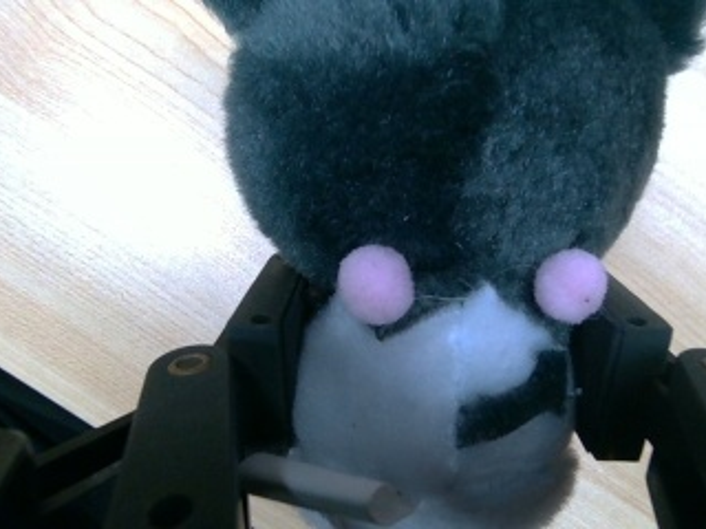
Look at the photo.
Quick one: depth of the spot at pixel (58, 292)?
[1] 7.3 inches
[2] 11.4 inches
1

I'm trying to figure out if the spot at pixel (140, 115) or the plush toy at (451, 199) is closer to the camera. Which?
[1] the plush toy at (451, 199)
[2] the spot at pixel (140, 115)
1

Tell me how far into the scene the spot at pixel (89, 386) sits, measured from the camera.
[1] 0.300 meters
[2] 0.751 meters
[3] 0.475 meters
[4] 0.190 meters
4

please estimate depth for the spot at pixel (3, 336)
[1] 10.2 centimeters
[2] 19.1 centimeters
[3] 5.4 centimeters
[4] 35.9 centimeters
2

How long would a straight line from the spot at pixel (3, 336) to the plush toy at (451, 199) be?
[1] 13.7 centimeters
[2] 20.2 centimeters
2

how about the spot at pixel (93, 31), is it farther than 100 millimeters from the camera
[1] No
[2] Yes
2

